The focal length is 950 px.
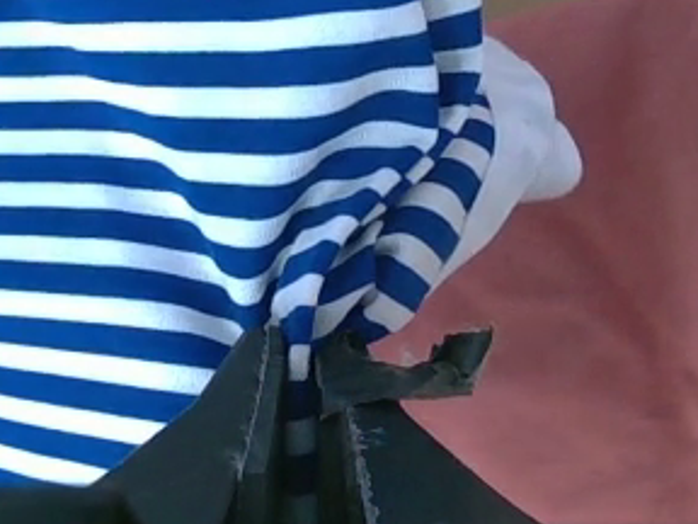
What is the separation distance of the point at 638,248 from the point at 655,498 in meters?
0.068

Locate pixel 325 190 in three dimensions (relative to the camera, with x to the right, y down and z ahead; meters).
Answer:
(-0.003, -0.010, 0.137)

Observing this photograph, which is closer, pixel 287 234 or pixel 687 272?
pixel 287 234

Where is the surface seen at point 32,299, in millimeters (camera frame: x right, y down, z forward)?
(-54, 6, 161)

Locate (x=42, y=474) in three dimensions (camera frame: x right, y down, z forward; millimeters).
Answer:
(-55, 38, 168)

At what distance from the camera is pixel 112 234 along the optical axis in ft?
0.506

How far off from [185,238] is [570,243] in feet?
0.429

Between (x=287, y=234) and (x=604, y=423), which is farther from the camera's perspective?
(x=604, y=423)

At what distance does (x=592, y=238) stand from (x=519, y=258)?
2.2 cm

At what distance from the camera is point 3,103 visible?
16.0 centimetres

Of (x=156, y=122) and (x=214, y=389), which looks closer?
(x=214, y=389)

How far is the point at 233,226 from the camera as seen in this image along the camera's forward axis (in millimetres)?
139

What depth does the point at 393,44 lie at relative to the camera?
0.427ft

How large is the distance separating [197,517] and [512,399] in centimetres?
20.3

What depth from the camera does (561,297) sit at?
0.838 feet

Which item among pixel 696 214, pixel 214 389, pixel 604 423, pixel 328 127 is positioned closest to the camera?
pixel 214 389

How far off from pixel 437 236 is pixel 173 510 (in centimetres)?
7.1

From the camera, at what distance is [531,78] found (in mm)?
174

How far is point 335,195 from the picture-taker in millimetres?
136

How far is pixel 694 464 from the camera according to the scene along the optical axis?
240mm

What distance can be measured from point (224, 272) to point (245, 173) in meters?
0.016

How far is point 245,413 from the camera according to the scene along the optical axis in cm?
10.4

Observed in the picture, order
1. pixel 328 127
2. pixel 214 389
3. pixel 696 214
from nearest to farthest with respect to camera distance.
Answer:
pixel 214 389 → pixel 328 127 → pixel 696 214
